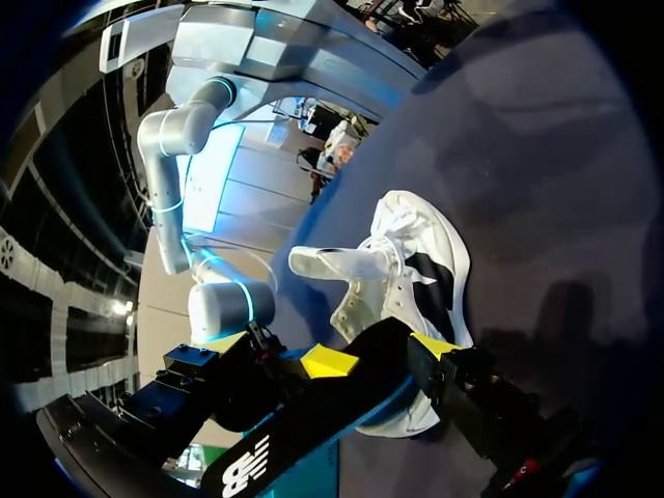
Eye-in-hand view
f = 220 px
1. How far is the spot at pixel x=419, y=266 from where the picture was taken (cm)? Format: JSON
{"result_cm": 19.9}
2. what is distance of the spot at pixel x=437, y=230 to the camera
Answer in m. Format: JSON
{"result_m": 0.212}
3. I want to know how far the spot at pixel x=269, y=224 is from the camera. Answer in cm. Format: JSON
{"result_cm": 234.4}
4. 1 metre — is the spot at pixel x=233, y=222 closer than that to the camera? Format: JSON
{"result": false}
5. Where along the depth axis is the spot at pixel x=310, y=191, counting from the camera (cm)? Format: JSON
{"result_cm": 285.5}
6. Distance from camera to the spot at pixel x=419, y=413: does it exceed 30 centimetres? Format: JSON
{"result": false}
